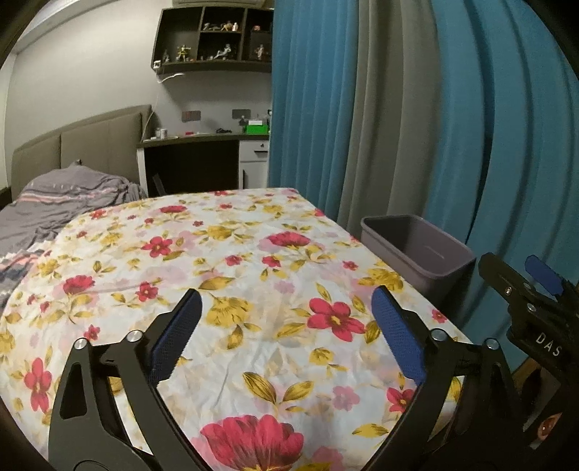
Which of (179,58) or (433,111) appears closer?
(433,111)

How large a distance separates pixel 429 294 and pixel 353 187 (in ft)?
1.497

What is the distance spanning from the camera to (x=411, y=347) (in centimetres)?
6.6

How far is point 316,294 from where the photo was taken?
317 mm

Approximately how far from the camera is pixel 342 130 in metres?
0.670

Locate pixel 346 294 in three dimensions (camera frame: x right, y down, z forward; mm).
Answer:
(91, 96, 318)

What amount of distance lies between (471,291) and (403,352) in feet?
1.630

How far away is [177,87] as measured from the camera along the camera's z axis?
4.787ft

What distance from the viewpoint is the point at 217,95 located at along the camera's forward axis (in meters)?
1.639

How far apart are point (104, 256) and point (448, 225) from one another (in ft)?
2.642

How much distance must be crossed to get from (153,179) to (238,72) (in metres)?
1.211

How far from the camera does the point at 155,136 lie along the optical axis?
4.928ft

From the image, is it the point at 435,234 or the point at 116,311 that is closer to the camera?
the point at 116,311

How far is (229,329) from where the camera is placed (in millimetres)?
247

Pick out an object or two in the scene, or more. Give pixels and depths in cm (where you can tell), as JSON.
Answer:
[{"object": "wall shelf", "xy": [214, 36]}, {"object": "floral bedsheet", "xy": [253, 254], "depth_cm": 40.3}, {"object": "dark desk", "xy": [192, 163], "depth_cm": 153.7}, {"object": "dark grey trash bin", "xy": [416, 250], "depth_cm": 54.5}, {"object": "grey blanket", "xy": [65, 203]}]

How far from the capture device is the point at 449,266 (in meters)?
0.443

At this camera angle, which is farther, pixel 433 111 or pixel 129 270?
pixel 433 111

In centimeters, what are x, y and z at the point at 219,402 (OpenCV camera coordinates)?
(-6.5, 16.5, 15.8)
